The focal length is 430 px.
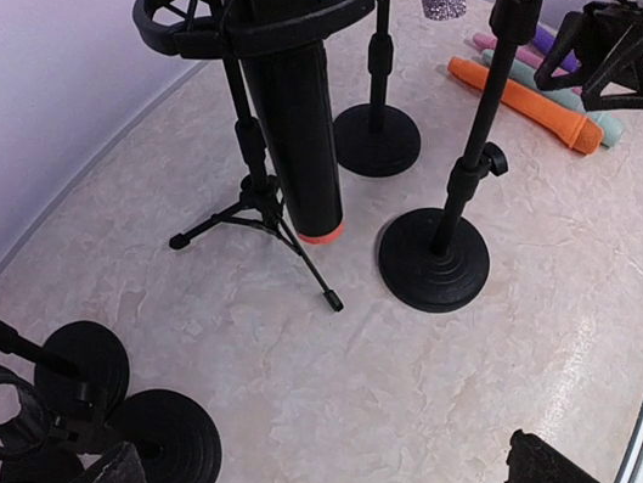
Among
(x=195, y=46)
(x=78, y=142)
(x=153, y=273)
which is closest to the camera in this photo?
(x=195, y=46)

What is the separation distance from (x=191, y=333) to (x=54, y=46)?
36.8cm

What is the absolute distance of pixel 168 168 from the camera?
501 mm

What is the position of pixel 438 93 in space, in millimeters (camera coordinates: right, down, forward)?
(158, -203, 549)

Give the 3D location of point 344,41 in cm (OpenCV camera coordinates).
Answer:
(3.5, -30.7, 61.5)

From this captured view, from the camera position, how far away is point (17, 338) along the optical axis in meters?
0.27

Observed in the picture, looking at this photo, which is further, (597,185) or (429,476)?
(597,185)

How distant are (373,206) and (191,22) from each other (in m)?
0.35

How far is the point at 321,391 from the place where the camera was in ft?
1.20

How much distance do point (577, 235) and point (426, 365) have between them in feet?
0.78

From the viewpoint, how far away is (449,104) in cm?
53.7

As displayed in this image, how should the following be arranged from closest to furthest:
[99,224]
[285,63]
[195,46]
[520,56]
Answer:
[195,46] < [285,63] < [99,224] < [520,56]

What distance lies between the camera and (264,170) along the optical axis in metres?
0.36

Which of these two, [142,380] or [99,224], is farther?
[99,224]

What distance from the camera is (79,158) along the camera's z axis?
517mm

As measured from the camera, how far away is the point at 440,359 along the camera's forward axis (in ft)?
1.23

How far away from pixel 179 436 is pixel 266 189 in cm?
23.3

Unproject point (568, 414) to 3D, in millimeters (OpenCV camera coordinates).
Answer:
(233, 161, 337)

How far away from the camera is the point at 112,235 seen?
0.46 m

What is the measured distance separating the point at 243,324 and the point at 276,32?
0.32 meters

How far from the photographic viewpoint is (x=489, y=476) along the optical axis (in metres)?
0.32

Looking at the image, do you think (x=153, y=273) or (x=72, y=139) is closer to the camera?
(x=153, y=273)

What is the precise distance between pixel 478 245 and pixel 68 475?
464 mm
